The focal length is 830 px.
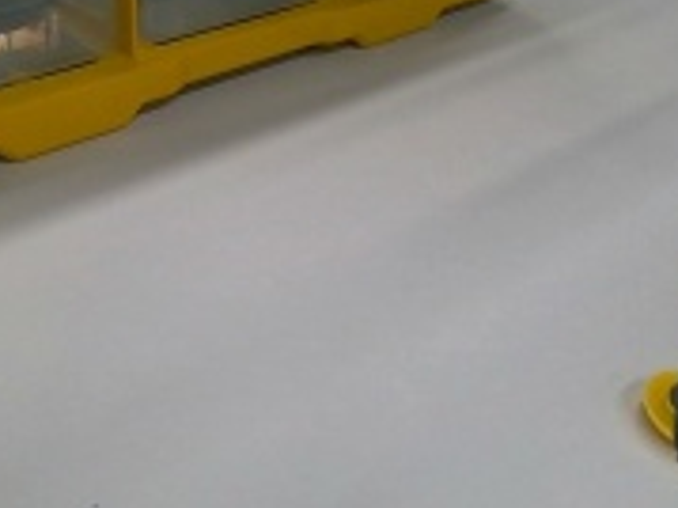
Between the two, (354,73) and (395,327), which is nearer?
(395,327)

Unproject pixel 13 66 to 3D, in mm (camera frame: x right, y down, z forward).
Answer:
(-119, -69, 287)

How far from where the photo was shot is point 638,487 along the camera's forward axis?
0.219 meters

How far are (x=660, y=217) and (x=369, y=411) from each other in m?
0.155

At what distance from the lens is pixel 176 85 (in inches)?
13.15

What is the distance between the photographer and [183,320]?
241mm

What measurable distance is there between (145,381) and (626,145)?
23.5 centimetres

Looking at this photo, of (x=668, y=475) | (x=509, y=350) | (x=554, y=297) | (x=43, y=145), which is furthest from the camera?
(x=43, y=145)

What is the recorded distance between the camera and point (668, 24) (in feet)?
1.568

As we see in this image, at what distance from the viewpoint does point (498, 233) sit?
0.983ft

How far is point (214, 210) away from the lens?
11.28 inches

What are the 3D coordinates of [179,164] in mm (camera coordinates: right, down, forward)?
(-60, -34, 305)

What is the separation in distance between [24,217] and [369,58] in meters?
0.195

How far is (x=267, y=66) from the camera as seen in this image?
0.379 meters

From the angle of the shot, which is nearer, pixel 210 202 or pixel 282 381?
pixel 282 381

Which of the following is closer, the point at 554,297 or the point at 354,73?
the point at 554,297

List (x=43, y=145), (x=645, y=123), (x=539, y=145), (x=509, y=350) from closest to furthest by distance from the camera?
(x=509, y=350), (x=43, y=145), (x=539, y=145), (x=645, y=123)

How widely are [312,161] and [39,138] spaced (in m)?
0.104

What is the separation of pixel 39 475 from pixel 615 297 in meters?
0.186

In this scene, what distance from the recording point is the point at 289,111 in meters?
0.349

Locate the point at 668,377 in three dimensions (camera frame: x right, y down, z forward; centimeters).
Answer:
(9.0, 3.4, 24.5)

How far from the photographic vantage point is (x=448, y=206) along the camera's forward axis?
0.308 m

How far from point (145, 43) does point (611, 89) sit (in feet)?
0.714
